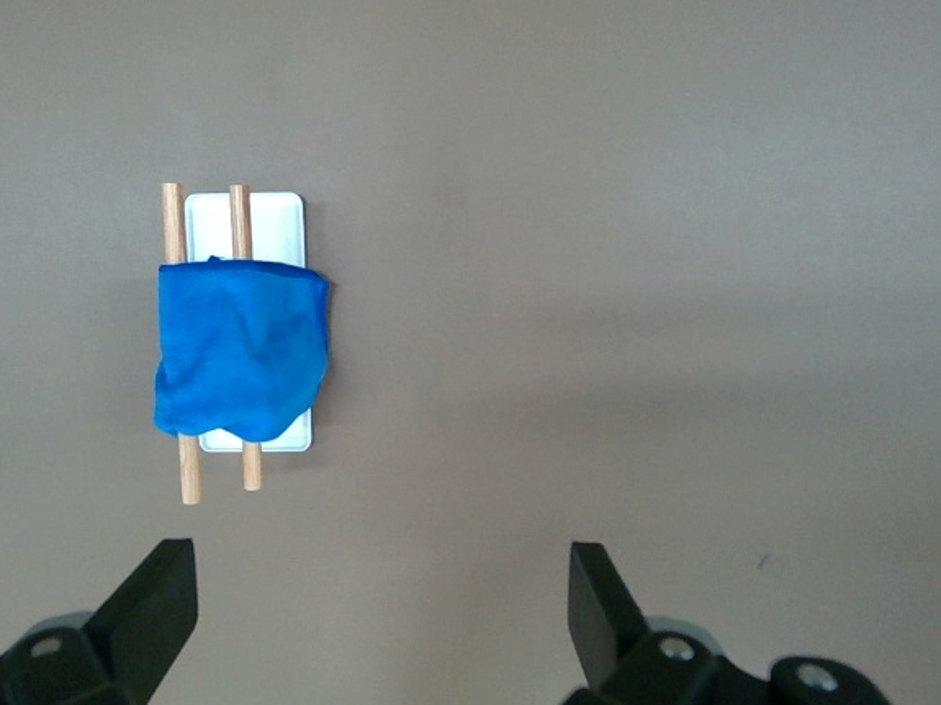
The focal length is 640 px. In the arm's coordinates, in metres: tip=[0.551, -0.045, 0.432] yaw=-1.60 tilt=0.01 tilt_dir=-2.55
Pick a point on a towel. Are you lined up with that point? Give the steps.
Towel: at (241, 350)
Going straight down, the gripper lands at: (409, 362)
Offset right in the picture ~ -0.123 m
Offset up in the picture ~ 0.027 m
Picture right, in the arm's axes = (cos(yaw), sin(yaw)) = (cos(-1.60), sin(-1.60)) = (-0.029, -1.000)
Picture up, in the arm's axes = (-sin(yaw), cos(yaw)) = (1.000, -0.029)
Move = offset right * picture right + offset up * picture up = -0.123 * (-0.029, -1.000) + 0.027 * (1.000, -0.029) = (0.031, 0.122) m
Target = tip + move = (0.551, -0.045) + (0.031, 0.122) = (0.582, 0.077) m
Distance to move = sqrt(0.031**2 + 0.122**2) = 0.126 m
Lined up (within 0.02 m)? 0.126 >= 0.02, so no
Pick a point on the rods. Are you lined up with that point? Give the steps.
Rods: at (189, 473)
Going straight down, the gripper lands at: (409, 362)
Offset right in the picture ~ -0.169 m
Offset up in the picture ~ -0.067 m
Picture right, in the arm's axes = (cos(yaw), sin(yaw)) = (cos(-1.60), sin(-1.60)) = (-0.029, -1.000)
Picture up, in the arm's axes = (-sin(yaw), cos(yaw)) = (1.000, -0.029)
Move = offset right * picture right + offset up * picture up = -0.169 * (-0.029, -1.000) + (-0.067) * (1.000, -0.029) = (-0.062, 0.171) m
Target = tip + move = (0.551, -0.045) + (-0.062, 0.171) = (0.489, 0.126) m
Distance to move = sqrt((-0.062)**2 + 0.171**2) = 0.182 m
Lined up (within 0.02 m)? 0.182 >= 0.02, so no
